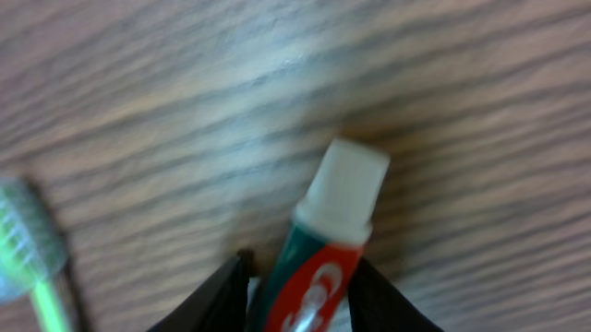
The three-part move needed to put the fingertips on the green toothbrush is 8 cm left, 1 cm up and 0 cm forward.
